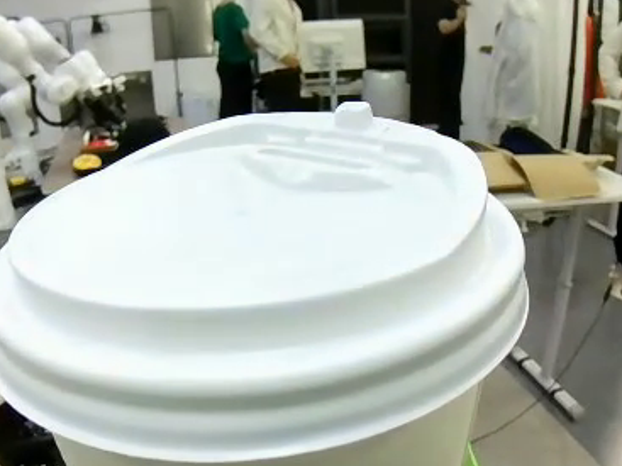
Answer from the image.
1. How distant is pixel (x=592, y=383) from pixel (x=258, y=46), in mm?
They're about 2976 millimetres apart.
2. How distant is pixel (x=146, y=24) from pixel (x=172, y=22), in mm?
They're about 253 millimetres apart.
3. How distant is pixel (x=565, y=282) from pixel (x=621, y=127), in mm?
They're about 1228 millimetres apart.
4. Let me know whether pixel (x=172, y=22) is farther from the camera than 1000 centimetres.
no
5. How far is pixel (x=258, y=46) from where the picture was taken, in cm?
Roughly 406.8 centimetres.
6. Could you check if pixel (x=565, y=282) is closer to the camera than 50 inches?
no
